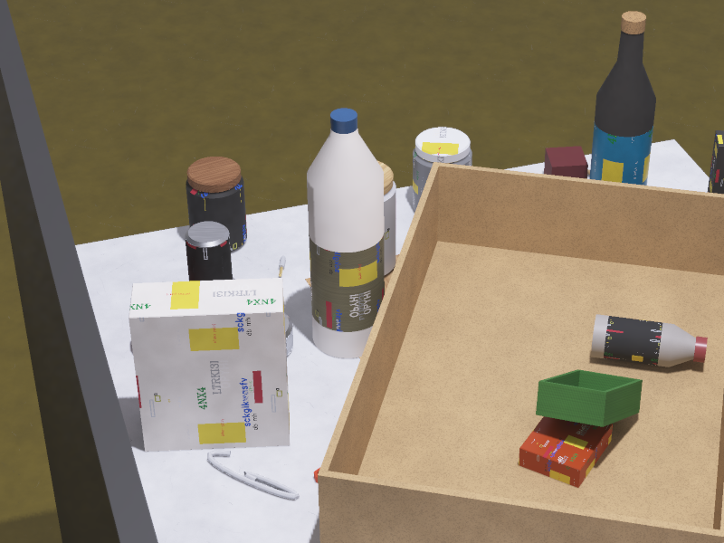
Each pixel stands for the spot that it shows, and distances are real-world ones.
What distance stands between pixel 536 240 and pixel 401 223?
19.2cm

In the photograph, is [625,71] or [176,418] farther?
[625,71]

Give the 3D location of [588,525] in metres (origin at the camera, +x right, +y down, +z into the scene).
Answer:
(0.218, 0.244, 1.536)

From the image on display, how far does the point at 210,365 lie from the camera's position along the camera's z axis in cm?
172.1

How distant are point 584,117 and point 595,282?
1825mm

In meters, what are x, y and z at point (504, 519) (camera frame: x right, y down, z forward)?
(0.139, 0.241, 1.556)

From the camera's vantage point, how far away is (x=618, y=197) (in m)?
2.01

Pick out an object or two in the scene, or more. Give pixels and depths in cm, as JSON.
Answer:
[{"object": "bottle", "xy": [644, 342], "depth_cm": 186.7}]

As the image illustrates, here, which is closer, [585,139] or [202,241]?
[202,241]

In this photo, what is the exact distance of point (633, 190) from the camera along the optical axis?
2000 millimetres

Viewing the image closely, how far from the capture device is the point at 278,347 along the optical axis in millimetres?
1712

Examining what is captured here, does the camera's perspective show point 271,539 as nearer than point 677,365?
Yes

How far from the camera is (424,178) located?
211.8cm

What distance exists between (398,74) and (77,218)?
95.1 cm

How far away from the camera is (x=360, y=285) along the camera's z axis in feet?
6.10

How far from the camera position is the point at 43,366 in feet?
5.51

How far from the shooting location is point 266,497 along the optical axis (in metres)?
1.73

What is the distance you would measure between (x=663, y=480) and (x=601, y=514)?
0.752ft
